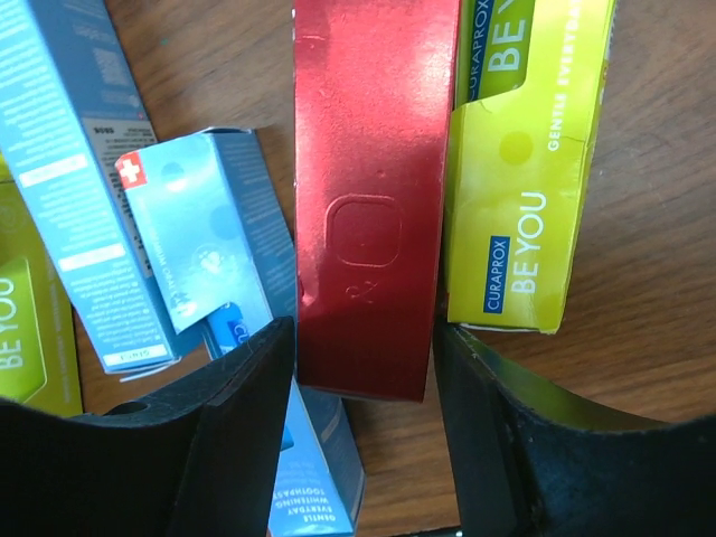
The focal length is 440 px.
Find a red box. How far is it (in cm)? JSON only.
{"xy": [374, 58], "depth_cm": 10.4}
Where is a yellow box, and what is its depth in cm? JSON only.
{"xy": [523, 140], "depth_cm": 11.5}
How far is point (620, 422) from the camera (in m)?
0.065
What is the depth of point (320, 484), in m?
0.171
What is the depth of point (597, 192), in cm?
14.9
